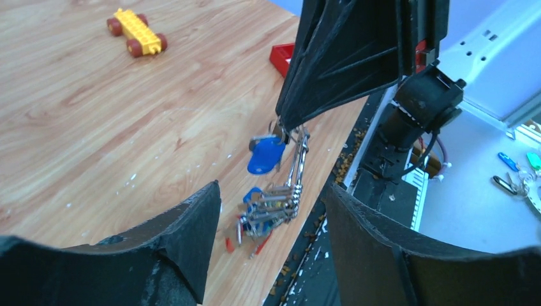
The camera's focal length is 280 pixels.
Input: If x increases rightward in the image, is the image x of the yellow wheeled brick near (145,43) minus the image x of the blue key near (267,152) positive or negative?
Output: Negative
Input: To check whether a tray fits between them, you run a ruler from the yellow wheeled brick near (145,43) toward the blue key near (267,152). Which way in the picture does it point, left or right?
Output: Right
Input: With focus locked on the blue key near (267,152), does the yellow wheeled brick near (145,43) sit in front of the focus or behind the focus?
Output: Behind the focus
